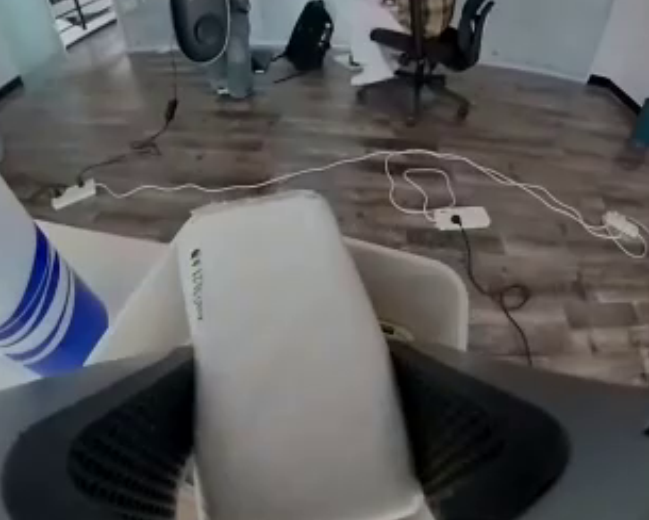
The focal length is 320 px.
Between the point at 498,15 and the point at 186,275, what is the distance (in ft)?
9.410

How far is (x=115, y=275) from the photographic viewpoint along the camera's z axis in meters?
0.207

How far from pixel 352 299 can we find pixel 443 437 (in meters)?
0.042

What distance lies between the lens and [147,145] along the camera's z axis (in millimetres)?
1553

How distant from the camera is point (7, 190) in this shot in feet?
0.305

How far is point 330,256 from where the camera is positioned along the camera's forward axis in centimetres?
9.6

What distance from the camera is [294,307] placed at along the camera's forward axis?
0.089 meters

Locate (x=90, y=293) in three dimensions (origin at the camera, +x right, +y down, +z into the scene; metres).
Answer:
(-0.131, 0.024, 0.158)

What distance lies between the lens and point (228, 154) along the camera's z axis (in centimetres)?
152.1

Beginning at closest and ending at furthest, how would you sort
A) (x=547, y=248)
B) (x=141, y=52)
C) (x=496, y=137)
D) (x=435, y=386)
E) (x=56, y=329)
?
(x=435, y=386) → (x=56, y=329) → (x=547, y=248) → (x=496, y=137) → (x=141, y=52)

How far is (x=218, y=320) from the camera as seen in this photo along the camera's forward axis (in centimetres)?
9.0

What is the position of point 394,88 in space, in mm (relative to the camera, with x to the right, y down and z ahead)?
(494, -1136, 1928)

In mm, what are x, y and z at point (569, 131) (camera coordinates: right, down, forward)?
(1590, -743, 1676)

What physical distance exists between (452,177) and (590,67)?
2.095 m

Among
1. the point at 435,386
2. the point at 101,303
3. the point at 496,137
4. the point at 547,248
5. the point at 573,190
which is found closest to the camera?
the point at 435,386

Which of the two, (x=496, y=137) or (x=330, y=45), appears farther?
(x=330, y=45)

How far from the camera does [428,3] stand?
1.197 m

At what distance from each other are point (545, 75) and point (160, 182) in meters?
3.036

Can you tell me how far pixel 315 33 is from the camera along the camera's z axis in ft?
6.426

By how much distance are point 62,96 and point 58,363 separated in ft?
9.725

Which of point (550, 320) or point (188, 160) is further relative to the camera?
point (188, 160)

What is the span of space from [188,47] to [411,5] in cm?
121.6

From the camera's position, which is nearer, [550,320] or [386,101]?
[550,320]
